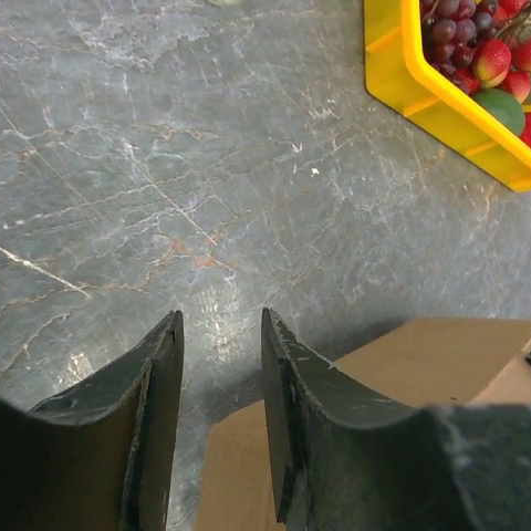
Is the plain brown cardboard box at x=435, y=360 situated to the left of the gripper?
no

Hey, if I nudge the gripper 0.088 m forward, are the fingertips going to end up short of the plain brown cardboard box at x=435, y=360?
no

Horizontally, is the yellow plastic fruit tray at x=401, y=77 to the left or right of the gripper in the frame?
right

